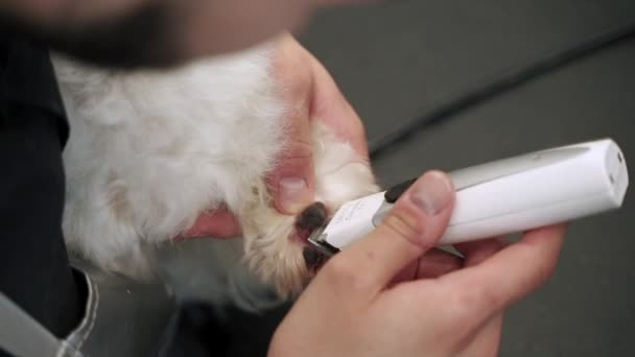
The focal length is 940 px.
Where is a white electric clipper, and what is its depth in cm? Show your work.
Location: (503, 195)
Edges: (312, 233), (626, 170)
Size in pixels = √((626 - 312)² + (233 - 170)²) = 320 px
Actual size ≈ 15.0 cm
Depth = focal length · actual size / size in pixels = 940 · 15.0 / 320 = 44.1 cm
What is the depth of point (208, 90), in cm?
54.7
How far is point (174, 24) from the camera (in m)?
0.35
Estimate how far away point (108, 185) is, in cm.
55.9
